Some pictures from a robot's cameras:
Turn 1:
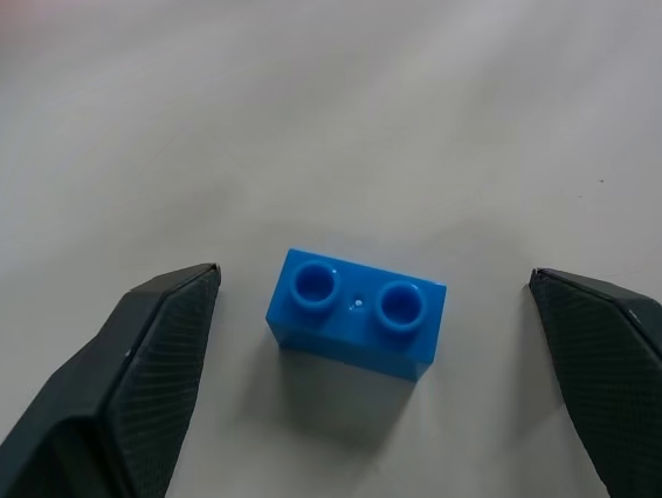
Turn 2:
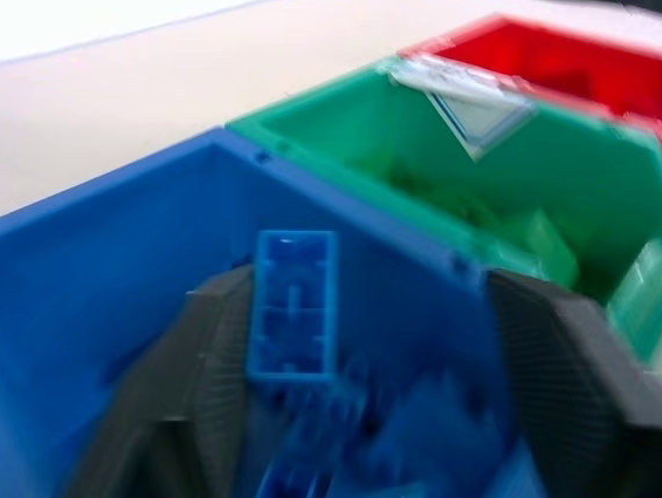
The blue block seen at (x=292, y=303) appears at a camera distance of 11.8 cm.
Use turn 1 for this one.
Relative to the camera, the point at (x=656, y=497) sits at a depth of 6.1 cm.
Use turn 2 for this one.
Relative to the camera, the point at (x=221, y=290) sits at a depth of 8.3 cm.
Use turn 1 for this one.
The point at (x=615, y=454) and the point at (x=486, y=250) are 4.8 cm apart.
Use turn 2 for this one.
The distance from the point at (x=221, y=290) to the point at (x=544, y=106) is 19.8 cm.
